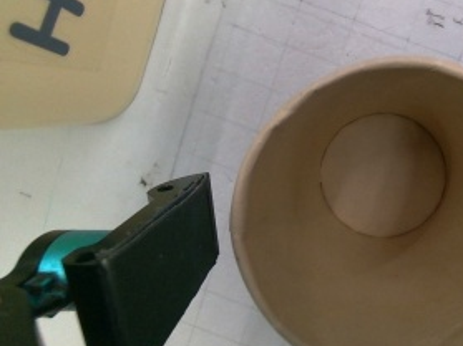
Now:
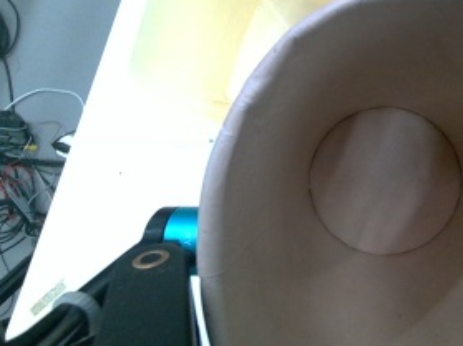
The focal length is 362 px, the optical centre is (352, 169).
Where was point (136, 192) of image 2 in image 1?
out of view
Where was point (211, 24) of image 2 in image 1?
out of view
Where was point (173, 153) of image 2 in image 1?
out of view
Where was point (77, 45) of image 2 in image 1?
out of view
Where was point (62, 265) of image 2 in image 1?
out of view
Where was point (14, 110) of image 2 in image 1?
out of view
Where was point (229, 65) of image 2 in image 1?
out of view
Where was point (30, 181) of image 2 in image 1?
out of view
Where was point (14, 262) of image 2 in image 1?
out of view
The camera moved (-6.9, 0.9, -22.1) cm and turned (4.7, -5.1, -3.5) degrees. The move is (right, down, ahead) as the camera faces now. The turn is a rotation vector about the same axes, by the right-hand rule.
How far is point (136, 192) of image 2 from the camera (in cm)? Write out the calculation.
Match in image 1: out of view, so can't triangulate
Estimated depth ≈ 42.3 cm
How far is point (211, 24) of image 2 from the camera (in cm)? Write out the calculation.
Match in image 1: out of view, so can't triangulate
Estimated depth ≈ 33.2 cm
